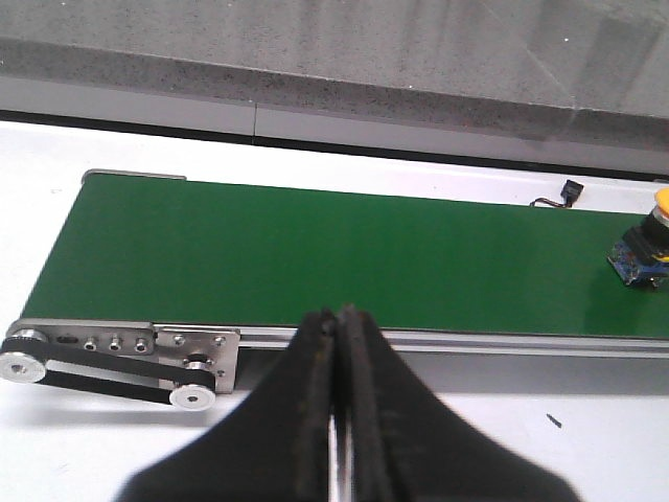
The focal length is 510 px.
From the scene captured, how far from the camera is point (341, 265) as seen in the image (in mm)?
380

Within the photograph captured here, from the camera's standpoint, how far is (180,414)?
34.7 centimetres

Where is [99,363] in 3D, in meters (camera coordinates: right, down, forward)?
(-0.136, 0.078, 0.299)

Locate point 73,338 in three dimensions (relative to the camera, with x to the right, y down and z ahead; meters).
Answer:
(-0.156, 0.066, 0.307)

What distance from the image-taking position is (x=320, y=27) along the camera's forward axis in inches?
26.67

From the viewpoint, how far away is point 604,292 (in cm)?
40.4

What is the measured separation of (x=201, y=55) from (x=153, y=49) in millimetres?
49

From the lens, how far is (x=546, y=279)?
404 mm

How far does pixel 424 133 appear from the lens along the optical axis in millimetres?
629

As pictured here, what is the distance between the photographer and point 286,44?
61.5 centimetres

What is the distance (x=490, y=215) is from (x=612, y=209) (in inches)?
10.45

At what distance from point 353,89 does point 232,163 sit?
0.521 ft

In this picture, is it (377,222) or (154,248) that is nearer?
(154,248)

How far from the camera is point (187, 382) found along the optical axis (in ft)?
1.032

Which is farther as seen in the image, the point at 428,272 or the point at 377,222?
the point at 377,222

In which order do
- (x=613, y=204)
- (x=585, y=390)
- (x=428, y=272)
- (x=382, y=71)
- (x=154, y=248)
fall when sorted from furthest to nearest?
(x=613, y=204) → (x=382, y=71) → (x=585, y=390) → (x=428, y=272) → (x=154, y=248)

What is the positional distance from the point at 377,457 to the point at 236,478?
0.066 ft

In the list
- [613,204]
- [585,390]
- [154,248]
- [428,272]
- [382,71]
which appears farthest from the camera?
[613,204]

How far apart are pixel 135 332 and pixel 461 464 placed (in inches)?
11.28

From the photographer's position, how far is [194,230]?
38.3cm

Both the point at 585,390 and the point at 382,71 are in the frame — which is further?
the point at 382,71

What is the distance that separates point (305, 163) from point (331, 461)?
518mm

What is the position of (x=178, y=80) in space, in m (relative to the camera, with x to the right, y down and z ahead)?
(-0.168, -0.158, 0.551)
